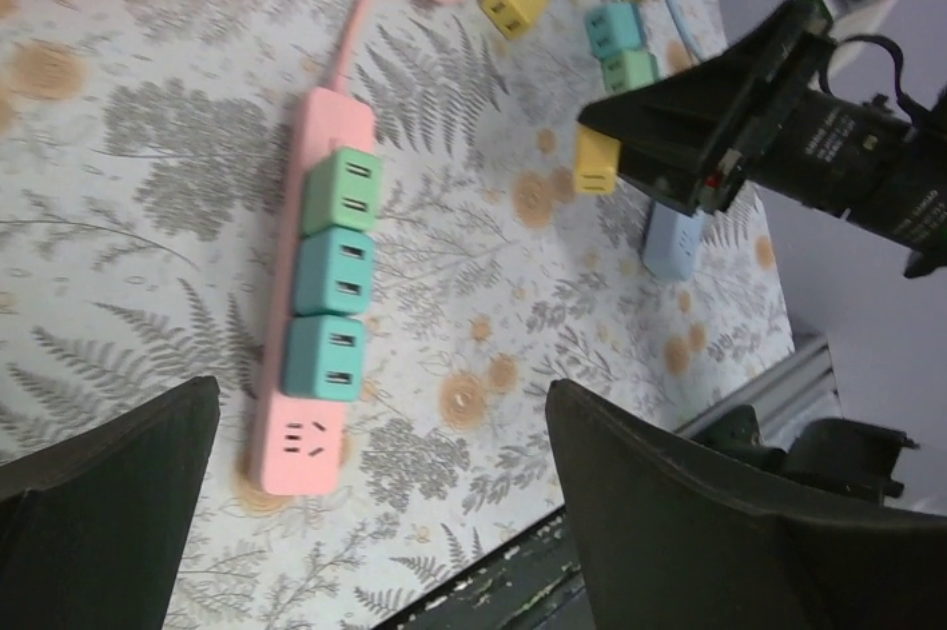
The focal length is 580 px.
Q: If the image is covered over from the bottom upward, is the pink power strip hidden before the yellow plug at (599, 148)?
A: yes
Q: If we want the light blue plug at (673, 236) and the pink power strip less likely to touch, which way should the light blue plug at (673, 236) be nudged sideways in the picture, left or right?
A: right
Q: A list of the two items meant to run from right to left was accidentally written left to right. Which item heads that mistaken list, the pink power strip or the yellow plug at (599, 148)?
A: the pink power strip
